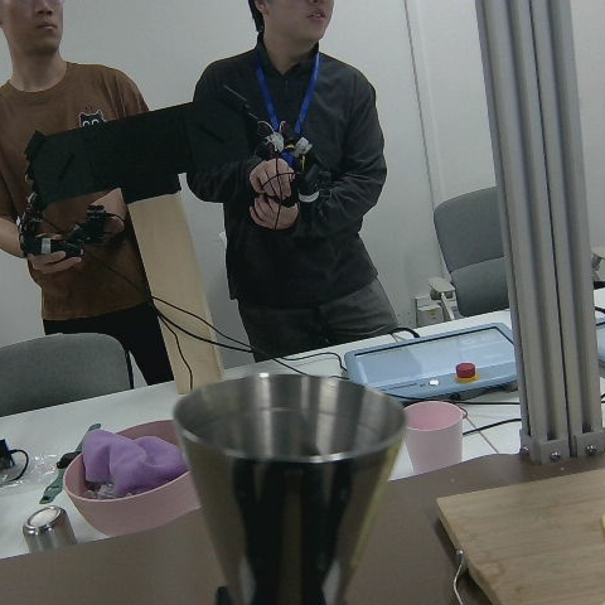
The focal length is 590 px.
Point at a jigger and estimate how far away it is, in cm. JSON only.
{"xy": [257, 456], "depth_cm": 16.8}
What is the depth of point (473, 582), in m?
0.424
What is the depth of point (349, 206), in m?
1.362
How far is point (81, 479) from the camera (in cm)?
76.4
